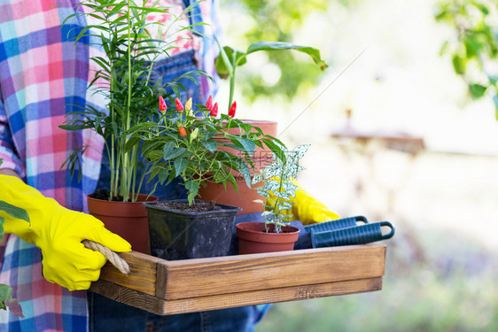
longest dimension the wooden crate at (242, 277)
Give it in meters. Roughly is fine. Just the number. 0.4
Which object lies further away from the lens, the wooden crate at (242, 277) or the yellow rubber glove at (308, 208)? yellow rubber glove
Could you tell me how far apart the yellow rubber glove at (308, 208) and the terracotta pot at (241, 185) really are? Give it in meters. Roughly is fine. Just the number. 0.2
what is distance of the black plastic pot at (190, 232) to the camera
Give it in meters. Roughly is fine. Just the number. 1.1
